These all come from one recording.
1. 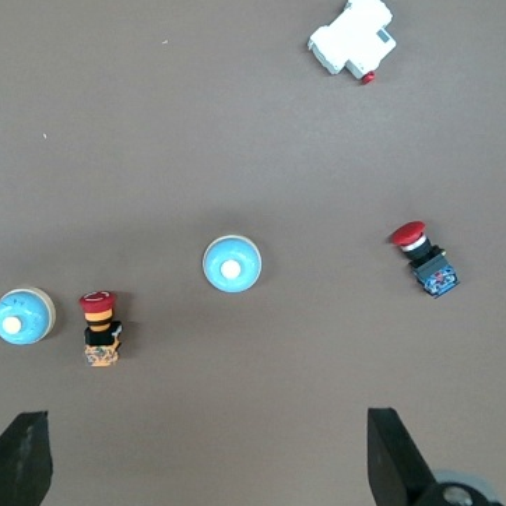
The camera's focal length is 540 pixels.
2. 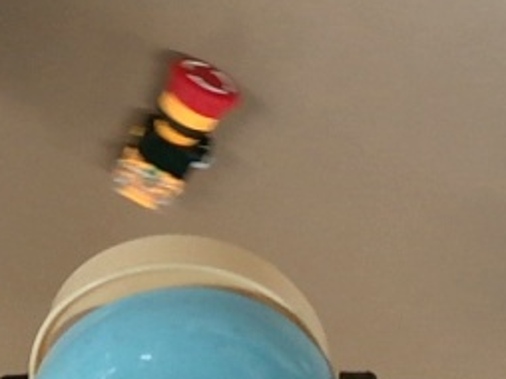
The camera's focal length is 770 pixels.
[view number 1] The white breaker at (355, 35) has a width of 0.084 m.
